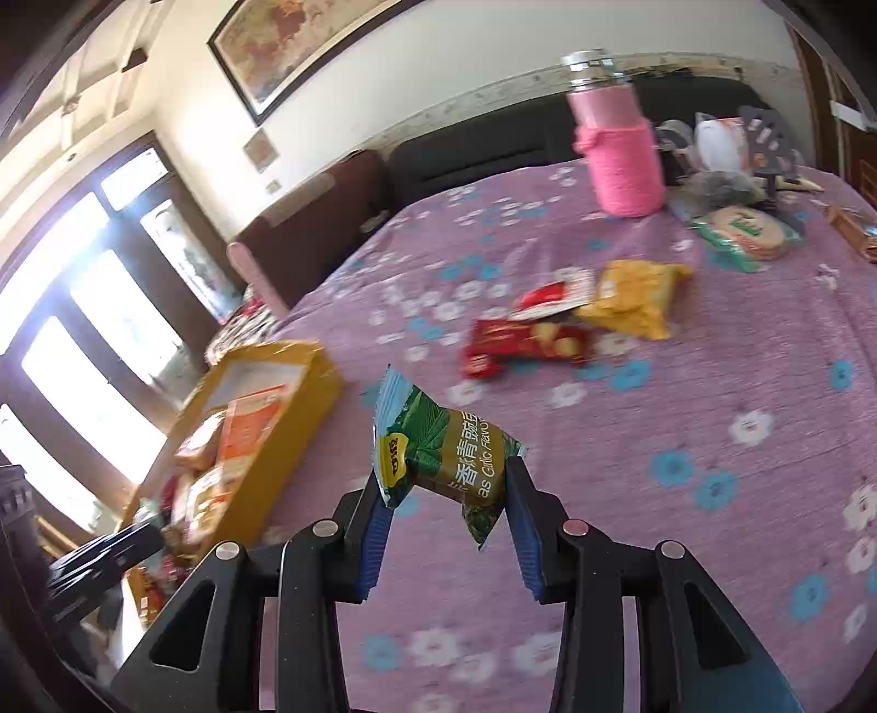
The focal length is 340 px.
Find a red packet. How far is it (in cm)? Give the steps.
Location: (521, 342)
Opposite edges: (464, 348), (590, 348)
Size in pixels = 590 − 464 = 126 px
Real size ≈ 8.6 cm
Distance = focal length × real size ÷ size in pixels = 340 × 8.6 ÷ 126 = 23.2 cm
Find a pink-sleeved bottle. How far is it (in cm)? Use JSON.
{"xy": [619, 147], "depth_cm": 23.5}
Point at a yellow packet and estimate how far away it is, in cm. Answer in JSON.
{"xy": [636, 296], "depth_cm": 18.1}
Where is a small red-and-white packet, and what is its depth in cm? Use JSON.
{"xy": [548, 299], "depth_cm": 22.9}
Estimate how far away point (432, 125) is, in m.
1.371
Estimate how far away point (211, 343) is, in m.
2.348
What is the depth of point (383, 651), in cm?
12.8
